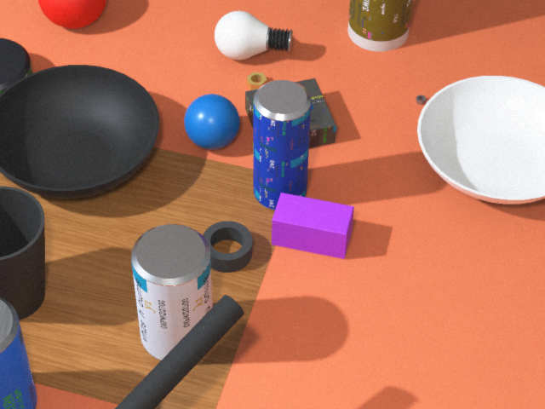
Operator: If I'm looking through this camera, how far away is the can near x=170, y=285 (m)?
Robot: 1.03 m
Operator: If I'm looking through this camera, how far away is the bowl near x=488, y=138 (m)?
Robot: 1.30 m
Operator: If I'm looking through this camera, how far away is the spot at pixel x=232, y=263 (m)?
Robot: 1.18 m
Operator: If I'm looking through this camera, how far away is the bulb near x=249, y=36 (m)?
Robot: 1.34 m
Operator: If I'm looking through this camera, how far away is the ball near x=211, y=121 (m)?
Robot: 1.25 m
